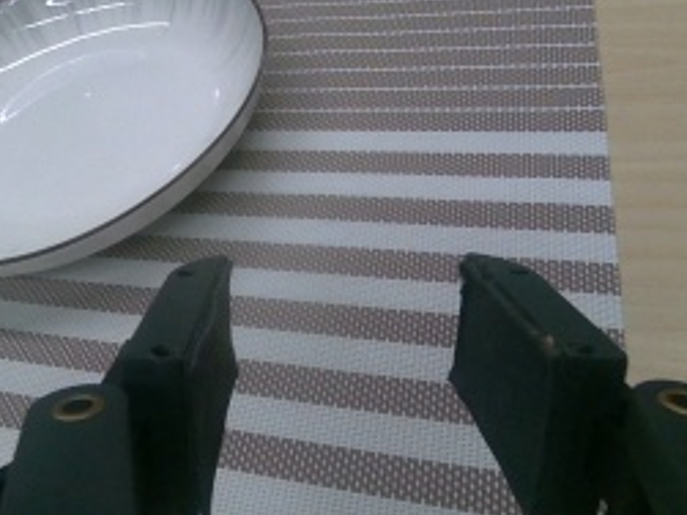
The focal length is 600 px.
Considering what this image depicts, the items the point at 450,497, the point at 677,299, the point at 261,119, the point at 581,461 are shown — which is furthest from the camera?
the point at 261,119

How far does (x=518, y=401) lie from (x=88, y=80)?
0.270 m

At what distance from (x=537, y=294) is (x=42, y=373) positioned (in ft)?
0.566

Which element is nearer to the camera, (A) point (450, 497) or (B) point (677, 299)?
(A) point (450, 497)

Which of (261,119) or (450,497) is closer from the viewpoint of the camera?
(450,497)

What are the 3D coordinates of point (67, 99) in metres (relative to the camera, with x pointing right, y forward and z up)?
(-0.134, 0.277, 0.076)

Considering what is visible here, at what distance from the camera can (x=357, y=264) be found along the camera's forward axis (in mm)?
204

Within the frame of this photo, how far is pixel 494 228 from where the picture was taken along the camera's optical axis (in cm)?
20.5

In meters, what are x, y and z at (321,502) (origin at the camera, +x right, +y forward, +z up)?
(-0.006, 0.161, -0.066)

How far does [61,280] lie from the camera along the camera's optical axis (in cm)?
21.7

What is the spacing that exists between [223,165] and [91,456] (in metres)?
0.193

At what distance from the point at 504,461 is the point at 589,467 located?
1.3 centimetres

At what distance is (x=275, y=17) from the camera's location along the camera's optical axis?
0.975 feet

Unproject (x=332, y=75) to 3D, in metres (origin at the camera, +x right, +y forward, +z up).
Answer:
(-0.005, 0.264, 0.081)

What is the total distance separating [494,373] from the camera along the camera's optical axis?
89 millimetres

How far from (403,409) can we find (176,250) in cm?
10.3

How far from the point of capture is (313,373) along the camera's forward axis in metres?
0.183

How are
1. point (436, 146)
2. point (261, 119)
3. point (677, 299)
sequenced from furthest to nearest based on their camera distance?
point (261, 119) > point (436, 146) > point (677, 299)

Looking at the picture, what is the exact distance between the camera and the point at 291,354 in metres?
0.188

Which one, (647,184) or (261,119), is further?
(261,119)

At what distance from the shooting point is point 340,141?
0.785ft

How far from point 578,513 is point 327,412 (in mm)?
104

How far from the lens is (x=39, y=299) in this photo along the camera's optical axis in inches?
8.42
